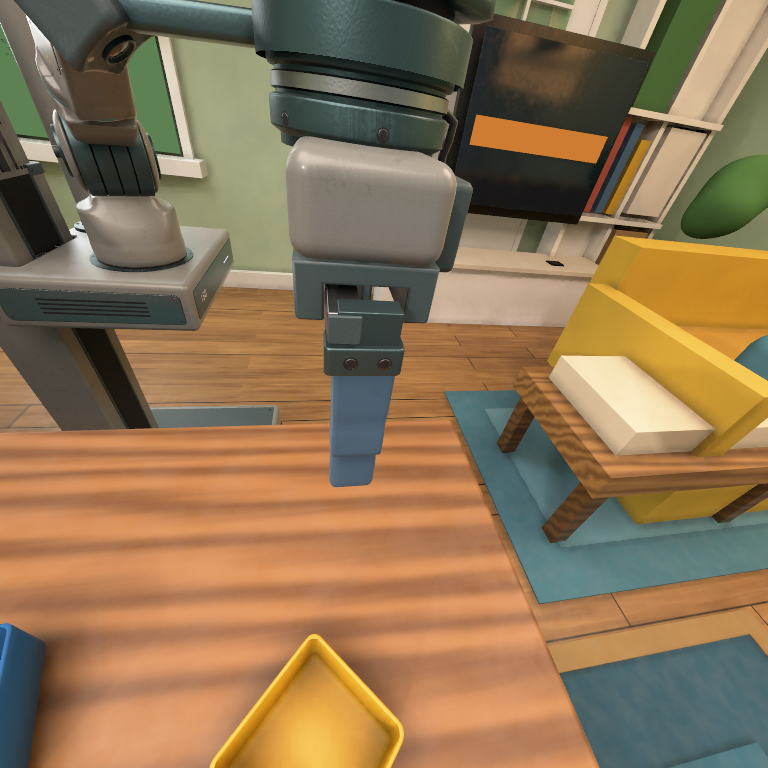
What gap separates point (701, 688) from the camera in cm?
88.6

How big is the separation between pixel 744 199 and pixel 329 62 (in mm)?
2549

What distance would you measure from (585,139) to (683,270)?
44.14 inches

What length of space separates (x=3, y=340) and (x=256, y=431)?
569mm

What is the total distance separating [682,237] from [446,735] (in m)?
3.46

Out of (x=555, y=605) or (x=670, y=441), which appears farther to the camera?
(x=555, y=605)

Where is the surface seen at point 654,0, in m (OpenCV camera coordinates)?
(1.401, -1.986, 1.687)

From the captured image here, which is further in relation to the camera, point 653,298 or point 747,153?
point 747,153

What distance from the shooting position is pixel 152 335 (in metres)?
1.84

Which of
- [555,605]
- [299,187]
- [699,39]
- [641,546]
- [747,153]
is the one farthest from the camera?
[747,153]

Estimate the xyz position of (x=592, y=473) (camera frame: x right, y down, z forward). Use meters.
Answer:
(0.594, 0.255, 0.928)

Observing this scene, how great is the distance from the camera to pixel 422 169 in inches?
3.43

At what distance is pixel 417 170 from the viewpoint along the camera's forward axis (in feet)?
0.28

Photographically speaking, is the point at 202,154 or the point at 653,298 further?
the point at 202,154

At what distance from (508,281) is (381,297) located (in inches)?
35.07

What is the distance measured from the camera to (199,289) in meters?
0.60

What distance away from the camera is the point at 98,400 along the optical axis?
28.63 inches

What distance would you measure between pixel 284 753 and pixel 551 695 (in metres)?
0.22

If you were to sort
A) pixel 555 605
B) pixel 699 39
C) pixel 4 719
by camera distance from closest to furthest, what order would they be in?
pixel 4 719 → pixel 555 605 → pixel 699 39

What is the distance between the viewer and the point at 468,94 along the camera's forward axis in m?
1.72

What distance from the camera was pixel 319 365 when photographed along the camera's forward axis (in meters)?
1.82

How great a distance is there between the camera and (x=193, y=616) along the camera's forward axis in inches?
11.47

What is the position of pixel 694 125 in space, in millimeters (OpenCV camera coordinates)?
(1917, -1596, 2011)
